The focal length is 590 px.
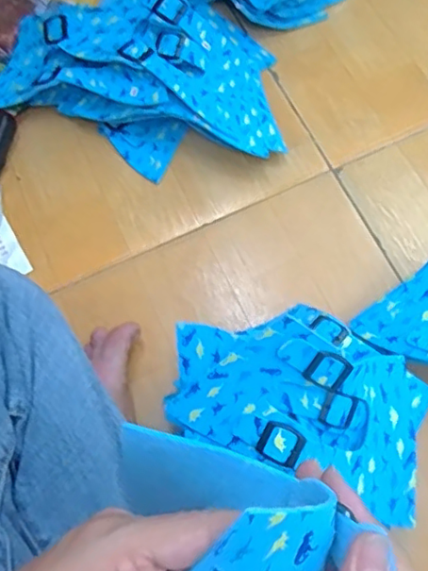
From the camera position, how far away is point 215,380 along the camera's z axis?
45.6 centimetres

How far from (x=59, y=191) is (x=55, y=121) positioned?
0.293 ft

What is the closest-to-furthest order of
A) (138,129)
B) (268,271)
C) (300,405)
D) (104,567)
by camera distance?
(104,567) < (300,405) < (268,271) < (138,129)

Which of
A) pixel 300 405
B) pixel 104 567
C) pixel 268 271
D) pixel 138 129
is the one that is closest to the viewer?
pixel 104 567

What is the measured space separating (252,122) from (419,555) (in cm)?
45.3

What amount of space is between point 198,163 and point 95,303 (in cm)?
19.2

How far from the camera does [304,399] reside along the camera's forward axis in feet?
1.494

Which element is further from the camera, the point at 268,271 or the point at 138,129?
the point at 138,129

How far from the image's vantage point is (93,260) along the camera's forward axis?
61.9 cm

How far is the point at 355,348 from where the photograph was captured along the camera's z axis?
1.627 ft

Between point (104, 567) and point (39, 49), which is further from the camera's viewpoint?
point (39, 49)

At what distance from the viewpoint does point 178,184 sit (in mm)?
644

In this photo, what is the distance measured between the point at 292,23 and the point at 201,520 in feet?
2.096

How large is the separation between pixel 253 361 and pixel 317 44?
1.472 ft

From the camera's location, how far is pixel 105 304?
601mm

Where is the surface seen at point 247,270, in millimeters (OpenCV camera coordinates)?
(35, -16, 611)

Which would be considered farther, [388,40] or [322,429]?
[388,40]

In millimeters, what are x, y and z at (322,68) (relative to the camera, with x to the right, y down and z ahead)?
(132, -263, 694)

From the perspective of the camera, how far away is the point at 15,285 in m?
0.392

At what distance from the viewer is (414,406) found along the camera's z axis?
0.491m

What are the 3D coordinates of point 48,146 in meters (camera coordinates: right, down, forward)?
(-0.187, -0.158, 0.672)

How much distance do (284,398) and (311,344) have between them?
0.168 ft

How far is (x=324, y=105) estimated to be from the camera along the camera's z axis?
26.49 inches
